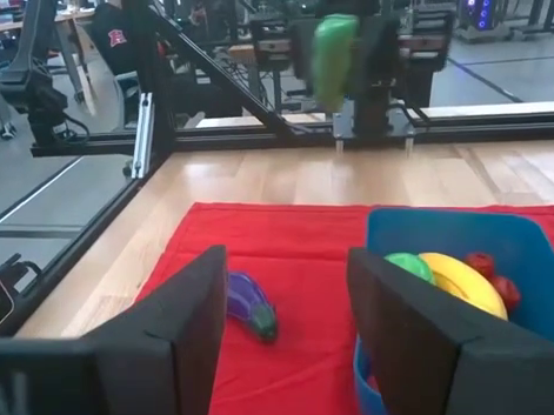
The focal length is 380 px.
[request] the purple eggplant less than 0.3 m from the end effector fingertips
(Y/N)
[reply] Y
[request] In the approach direction, what's the distance between the fingertips and the yellow banana? A rough figure will do.
[reply] About 0.16 m
[request] Relative to the gripper, how far over to the left or right is the yellow banana? A rough figure will do.
[reply] Right 0.15 m
[request] To have my jaws aim straight at the yellow banana, which way in my camera view: up or down?
[reply] Down
